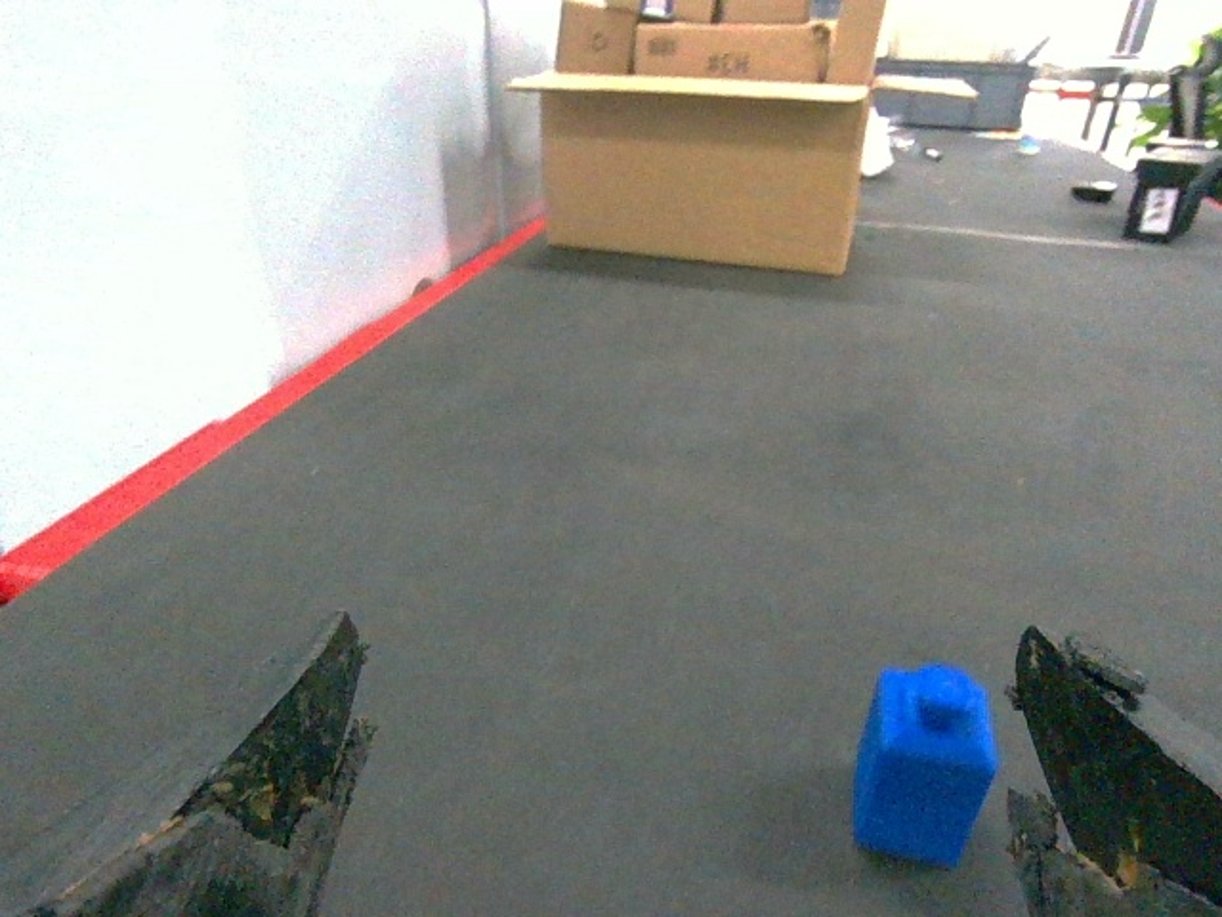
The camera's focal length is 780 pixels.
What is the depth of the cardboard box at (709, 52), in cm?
106.2
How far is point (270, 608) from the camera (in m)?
0.485
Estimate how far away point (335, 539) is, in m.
0.550
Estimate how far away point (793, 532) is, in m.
0.563
